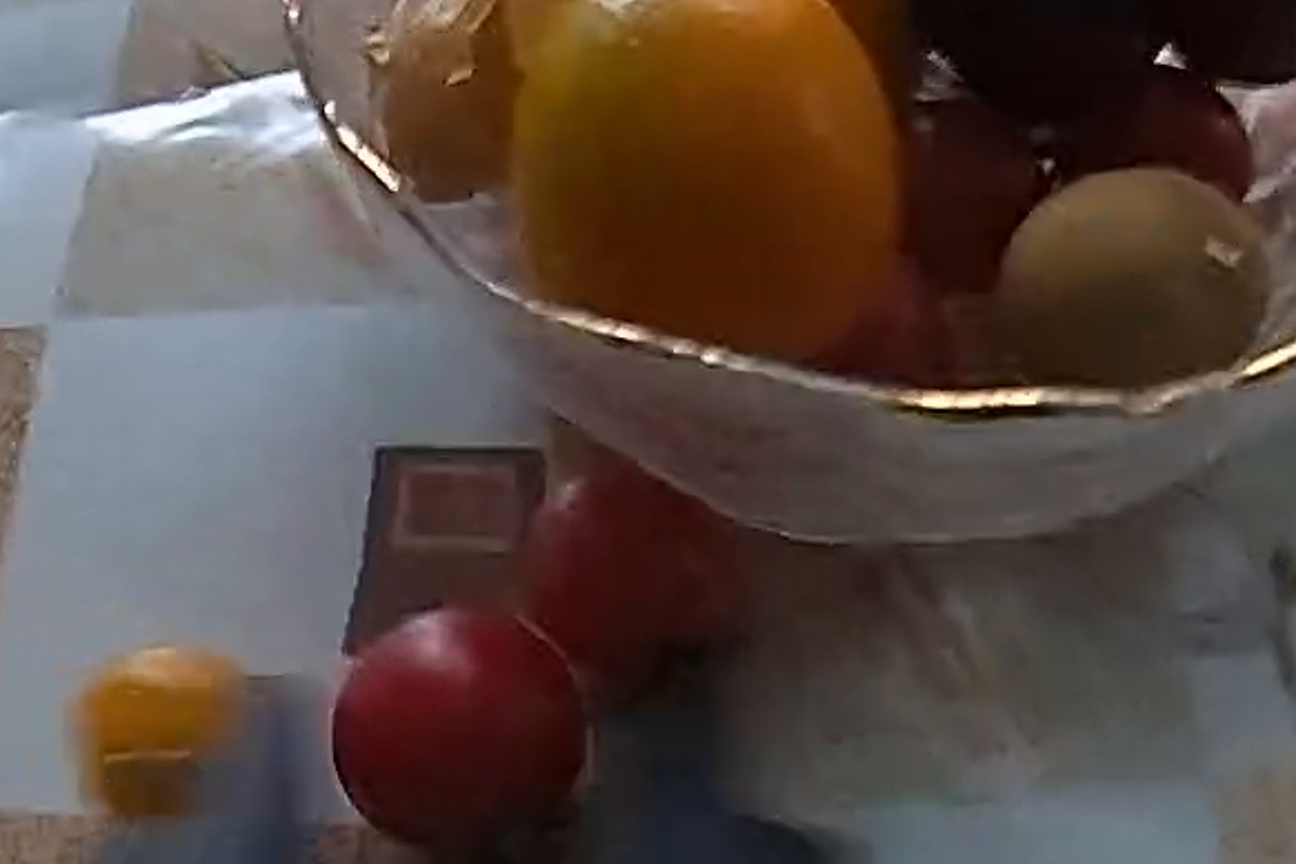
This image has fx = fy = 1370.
<question>If a robot asked for the item further right, in the camera's view, chose wrongly, which did it take, the red fruit near (465, 740) or the small orange fruit near (699, 158)?</question>
<answer>The red fruit</answer>
<question>For a viewer looking at a mirror reflection of this photo, which item sits on the left-hand side, the small orange fruit near (699, 158) or the red fruit near (465, 740)?</question>
<answer>The small orange fruit</answer>
